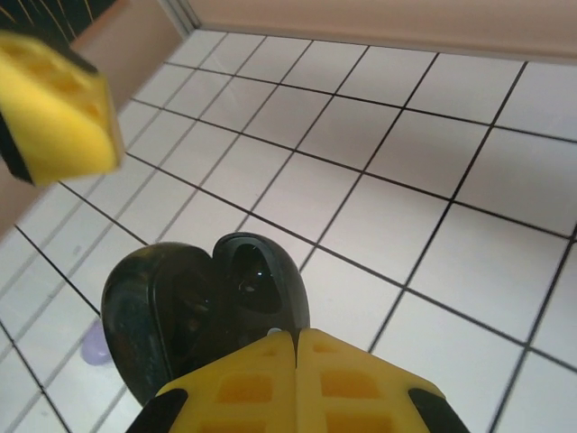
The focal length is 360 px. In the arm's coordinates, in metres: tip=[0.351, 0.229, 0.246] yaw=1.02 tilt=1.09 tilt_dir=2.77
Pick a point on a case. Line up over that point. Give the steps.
Case: at (194, 311)
Going straight down, the gripper lands at: (394, 424)
Offset right in the image ≈ -0.018 m
Offset up in the image ≈ 0.007 m
Image right, in the arm's axes = (cos(yaw), sin(yaw)) = (cos(1.02), sin(1.02)) = (0.523, 0.852)
Image up, in the arm's axes = (-sin(yaw), cos(yaw)) = (-0.852, 0.523)
Move = offset right × image right + offset up × image up = -0.018 × (0.523, 0.852) + 0.007 × (-0.852, 0.523) = (-0.015, -0.012) m
New position = tip + move = (0.351, 0.229) + (-0.015, -0.012) = (0.336, 0.217) m
Length of the move = √((-0.015)² + (-0.012)²) = 0.019 m
Lined up before the move (within 0.02 m)? 0.019 < 0.02, so yes
